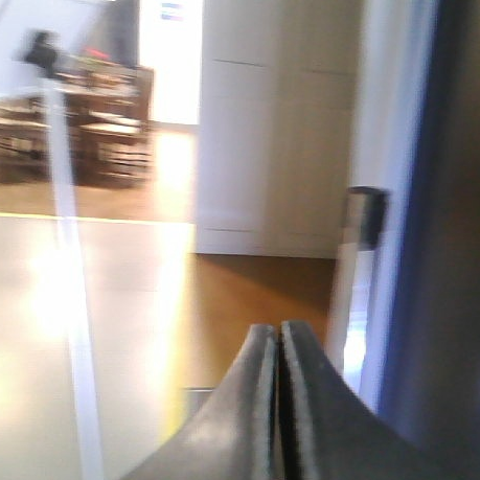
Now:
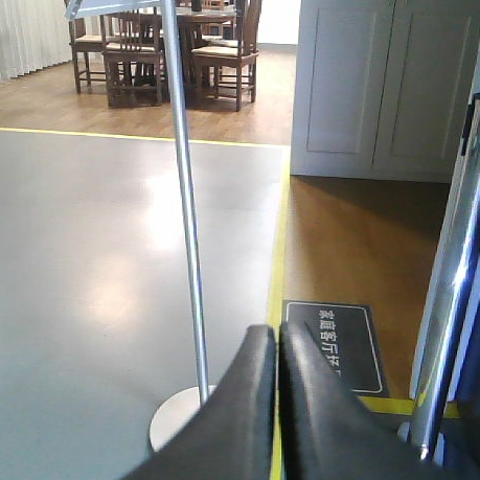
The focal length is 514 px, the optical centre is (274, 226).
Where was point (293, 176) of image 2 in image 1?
[193, 254]
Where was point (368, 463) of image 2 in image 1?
on the gripper
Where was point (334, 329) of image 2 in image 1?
hidden
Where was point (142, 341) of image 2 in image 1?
[21, 448]
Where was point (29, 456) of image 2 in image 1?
out of view
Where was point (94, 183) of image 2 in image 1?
out of view
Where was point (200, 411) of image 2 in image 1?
on the gripper
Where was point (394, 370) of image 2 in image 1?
hidden
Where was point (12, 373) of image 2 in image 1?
out of view
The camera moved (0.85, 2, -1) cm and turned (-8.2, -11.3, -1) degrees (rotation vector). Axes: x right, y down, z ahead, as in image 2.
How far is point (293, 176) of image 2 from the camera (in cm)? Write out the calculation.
In image 1: (193, 254)
Lens distortion: small
Without the rotation = (193, 254) rotated by (8.2, 11.3, 1) degrees = (295, 180)
Disparity in y = 180 − 176 = 4 px, too small to triangulate
Depth ≈ 281.6 cm
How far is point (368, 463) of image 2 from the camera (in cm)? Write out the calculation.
In image 1: it moves with the camera, so can't triangulate
Depth ≈ 6.5 cm
